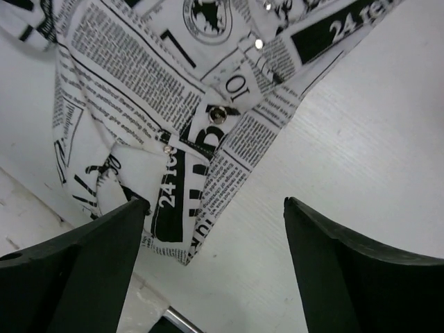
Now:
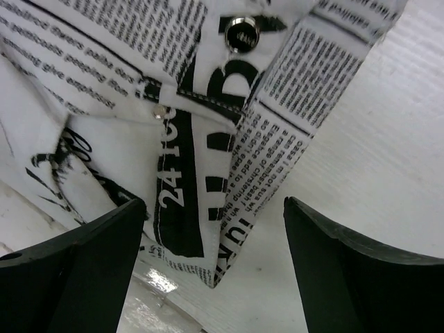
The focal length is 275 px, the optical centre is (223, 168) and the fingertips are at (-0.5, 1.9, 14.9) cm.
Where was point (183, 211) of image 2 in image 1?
[173, 210]
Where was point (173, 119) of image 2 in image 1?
[175, 154]
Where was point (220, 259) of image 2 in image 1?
[191, 246]
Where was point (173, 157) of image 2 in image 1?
[172, 176]
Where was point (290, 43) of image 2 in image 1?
[241, 121]
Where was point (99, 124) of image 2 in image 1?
[130, 152]
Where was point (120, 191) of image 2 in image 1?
[133, 195]
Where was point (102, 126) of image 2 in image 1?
[132, 153]
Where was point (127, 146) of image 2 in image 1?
[145, 167]
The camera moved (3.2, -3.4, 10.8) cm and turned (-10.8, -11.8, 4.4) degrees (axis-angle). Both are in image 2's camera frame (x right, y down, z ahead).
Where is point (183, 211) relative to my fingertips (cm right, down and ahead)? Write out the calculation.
Match in image 1: (173, 210)
Lens distortion: small
With the camera's turn undone = (173, 210) rotated by (10.8, 11.8, -4.4) degrees = (232, 159)
Parallax in y = 159 - 211 = -52 px
Pixels from centre = 159 - 168 = -9 px
Depth = (focal length · move down - pixels from centre · move ahead) / parallax = (275 · (-3.4) - (-9) · 10.8) / (-52) = (-935 - (-97.2)) / (-52) = -837.8 / (-52) = 16.1 cm
Right of the camera = (x - centre x) · depth / focal length = (183 - 223) · 16.1 / 275 = -2.3 cm
Down from the camera = (y - centre y) · depth / focal length = (211 - 168) · 16.1 / 275 = 2.5 cm
From the fingertips = (right, down, depth) - fingertips = (-2.3, 2.5, 16.1) - (-0.5, 1.9, 14.9) = (-1.8, 0.6, 1.2) cm
Would the fingertips close on that exact spot? maybe
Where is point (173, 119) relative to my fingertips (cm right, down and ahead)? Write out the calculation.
Match in image 1: (175, 154)
Lens distortion: small
With the camera's turn undone = (175, 154) rotated by (10.8, 11.8, -4.4) degrees = (229, 103)
Parallax in x = 229 - 173 = 56 px
Pixels from centre = 229 - 223 = 6 px
Depth = (focal length · move right - pixels from centre · move ahead) / parallax = (275 · 3.2 - 6 · 10.8) / 56 = (880 - 64.8) / 56 = 815.2 / 56 = 14.6 cm
Right of the camera = (x - centre x) · depth / focal length = (173 - 223) · 14.6 / 275 = -2.7 cm
Down from the camera = (y - centre y) · depth / focal length = (119 - 168) · 14.6 / 275 = -2.6 cm
From the fingertips = (right, down, depth) - fingertips = (-2.7, -2.6, 14.6) - (-0.5, 1.9, 14.9) = (-2.2, -4.5, -0.3) cm
Would the fingertips close on that exact spot? no
